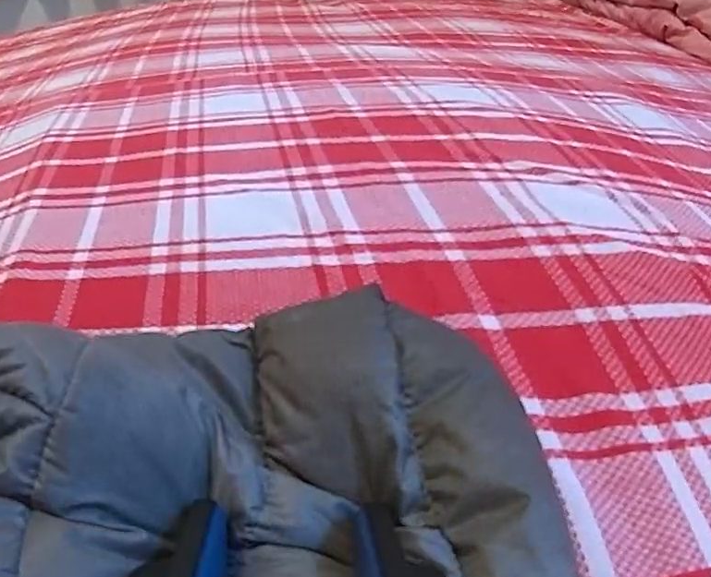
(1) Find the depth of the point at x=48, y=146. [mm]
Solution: Approx. 340 mm
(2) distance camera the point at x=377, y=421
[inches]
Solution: Approx. 4.5 in
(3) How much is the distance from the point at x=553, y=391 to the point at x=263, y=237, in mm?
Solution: Approx. 134 mm
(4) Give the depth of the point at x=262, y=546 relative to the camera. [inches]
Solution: Approx. 4.0 in
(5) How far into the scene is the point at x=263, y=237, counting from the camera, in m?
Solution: Approx. 0.239 m
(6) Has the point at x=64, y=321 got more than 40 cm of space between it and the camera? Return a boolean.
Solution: False
